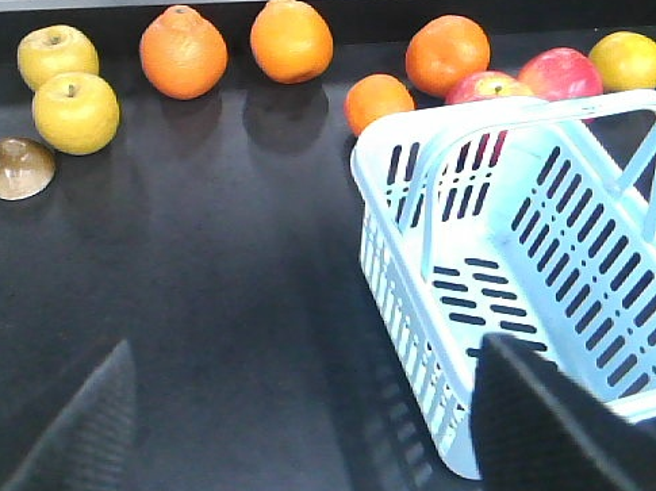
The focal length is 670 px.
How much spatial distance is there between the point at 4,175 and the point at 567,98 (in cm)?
55.6

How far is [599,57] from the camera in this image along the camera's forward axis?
29.74 inches

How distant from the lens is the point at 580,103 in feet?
1.321

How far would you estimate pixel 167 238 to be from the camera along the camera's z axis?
2.013 ft

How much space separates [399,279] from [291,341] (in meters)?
0.129

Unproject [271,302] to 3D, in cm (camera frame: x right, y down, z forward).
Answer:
(-5.0, 4.9, 58.3)

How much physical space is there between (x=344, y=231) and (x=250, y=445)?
223 millimetres

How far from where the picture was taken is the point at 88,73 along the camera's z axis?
65.3cm

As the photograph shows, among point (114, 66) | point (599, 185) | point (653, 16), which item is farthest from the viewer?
point (653, 16)

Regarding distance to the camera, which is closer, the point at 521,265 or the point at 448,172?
the point at 448,172

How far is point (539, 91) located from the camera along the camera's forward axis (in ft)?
2.267

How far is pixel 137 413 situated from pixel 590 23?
745 mm

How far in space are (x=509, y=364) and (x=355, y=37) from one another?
765 mm

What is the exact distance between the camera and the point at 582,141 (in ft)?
1.746

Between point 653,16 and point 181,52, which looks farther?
point 653,16

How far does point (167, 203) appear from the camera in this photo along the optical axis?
641 mm

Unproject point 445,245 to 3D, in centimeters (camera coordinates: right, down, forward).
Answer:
(11.0, 0.0, 63.0)

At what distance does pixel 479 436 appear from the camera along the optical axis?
123 millimetres

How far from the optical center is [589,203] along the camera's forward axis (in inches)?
20.50

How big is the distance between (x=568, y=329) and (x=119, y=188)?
43.0cm

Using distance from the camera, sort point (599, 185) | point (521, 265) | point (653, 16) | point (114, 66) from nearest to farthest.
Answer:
point (599, 185) → point (521, 265) → point (114, 66) → point (653, 16)

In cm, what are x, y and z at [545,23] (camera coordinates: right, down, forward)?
(28.2, -28.8, 86.8)

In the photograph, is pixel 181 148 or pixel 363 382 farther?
pixel 181 148
